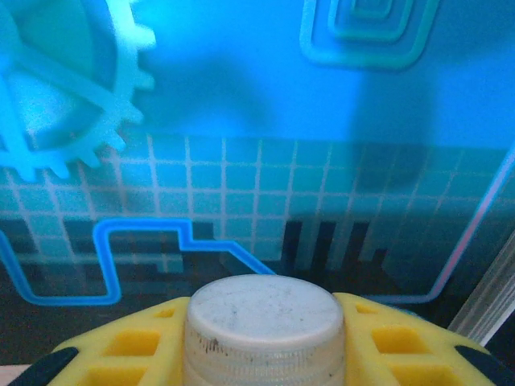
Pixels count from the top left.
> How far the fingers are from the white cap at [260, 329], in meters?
0.024 meters.
